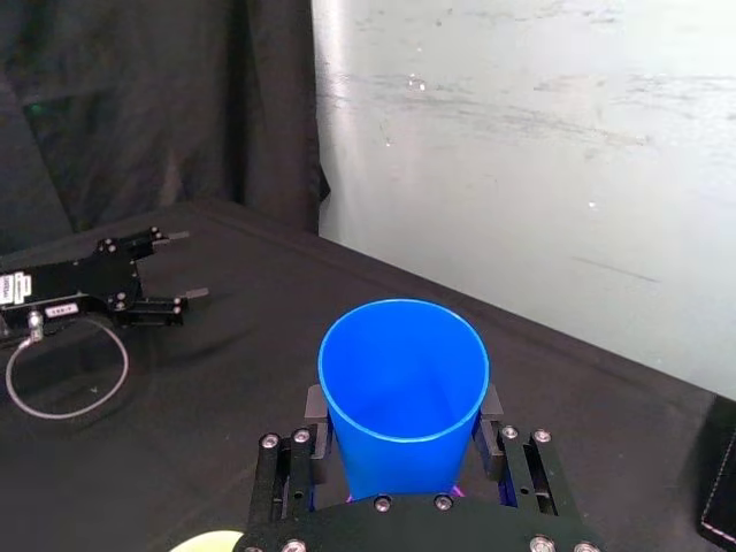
| pixel (636, 413) camera range | 371 millimetres |
| pixel (131, 501) camera range | 319 millimetres |
| pixel (170, 330) camera range | 496 millimetres |
| pixel (462, 511) camera range | 120 millimetres |
